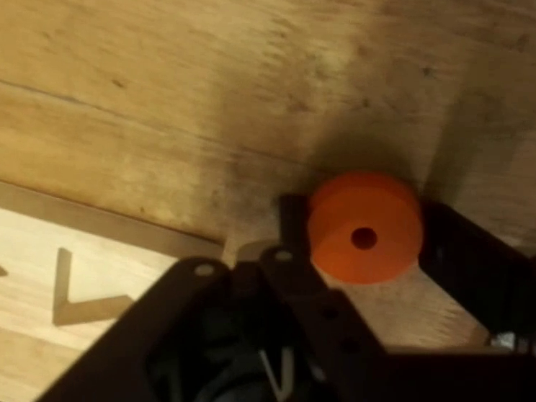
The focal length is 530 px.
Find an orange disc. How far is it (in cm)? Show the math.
Location: (364, 217)
Endpoints: (365, 171), (365, 283)
Span in pixels = 283 - 171 = 112 px
Real span: about 3.3 cm
Distance = focal length * real span / span in pixels = 530 * 3.3 / 112 = 15.6 cm
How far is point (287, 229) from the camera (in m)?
0.143
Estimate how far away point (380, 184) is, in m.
0.150
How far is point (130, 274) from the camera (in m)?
0.172
